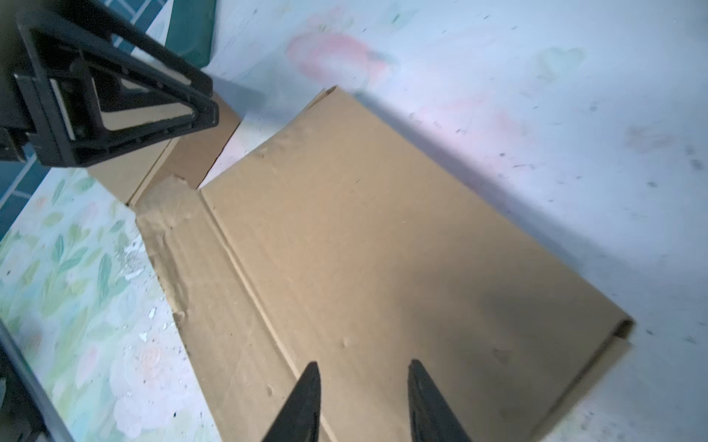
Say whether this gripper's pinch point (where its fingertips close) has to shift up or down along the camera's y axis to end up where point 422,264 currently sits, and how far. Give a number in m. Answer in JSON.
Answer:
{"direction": "up", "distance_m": 0.030}

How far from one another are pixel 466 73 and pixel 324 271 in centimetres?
25.1

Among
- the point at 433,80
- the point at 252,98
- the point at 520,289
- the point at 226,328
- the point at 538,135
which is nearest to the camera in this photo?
the point at 520,289

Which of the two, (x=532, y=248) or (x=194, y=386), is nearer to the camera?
(x=532, y=248)

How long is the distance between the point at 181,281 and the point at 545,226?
299mm

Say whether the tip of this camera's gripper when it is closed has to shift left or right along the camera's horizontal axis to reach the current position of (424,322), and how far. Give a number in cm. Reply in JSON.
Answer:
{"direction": "right", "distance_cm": 4.0}

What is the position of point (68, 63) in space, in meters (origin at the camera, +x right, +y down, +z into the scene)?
(-0.136, -0.074, 0.117)

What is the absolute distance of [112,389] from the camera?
0.281 metres

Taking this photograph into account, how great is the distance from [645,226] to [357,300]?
22.3 cm

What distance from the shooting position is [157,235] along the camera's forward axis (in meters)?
0.220

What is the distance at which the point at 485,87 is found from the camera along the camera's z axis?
258mm

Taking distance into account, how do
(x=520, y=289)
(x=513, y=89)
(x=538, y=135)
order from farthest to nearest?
(x=513, y=89)
(x=538, y=135)
(x=520, y=289)

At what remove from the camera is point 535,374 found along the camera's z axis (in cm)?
13.4

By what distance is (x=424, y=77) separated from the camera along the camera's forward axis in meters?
0.283

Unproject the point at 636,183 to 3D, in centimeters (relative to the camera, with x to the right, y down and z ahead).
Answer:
(21.9, -3.6, 19.8)

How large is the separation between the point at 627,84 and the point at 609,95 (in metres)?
0.016

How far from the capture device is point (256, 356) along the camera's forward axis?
0.539ft

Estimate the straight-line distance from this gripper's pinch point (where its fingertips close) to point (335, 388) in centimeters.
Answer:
6.4

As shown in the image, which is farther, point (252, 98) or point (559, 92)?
point (252, 98)

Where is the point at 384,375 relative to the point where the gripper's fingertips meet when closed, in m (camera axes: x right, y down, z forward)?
(0.015, 0.028, 0.050)

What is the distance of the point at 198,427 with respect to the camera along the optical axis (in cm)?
24.0

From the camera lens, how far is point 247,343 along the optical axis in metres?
0.169

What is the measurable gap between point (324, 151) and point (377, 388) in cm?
17.0

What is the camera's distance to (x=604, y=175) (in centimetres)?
20.6

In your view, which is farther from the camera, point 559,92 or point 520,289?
point 559,92

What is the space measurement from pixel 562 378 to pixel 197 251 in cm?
25.6

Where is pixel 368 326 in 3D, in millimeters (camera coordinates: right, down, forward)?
(6, 56, 156)
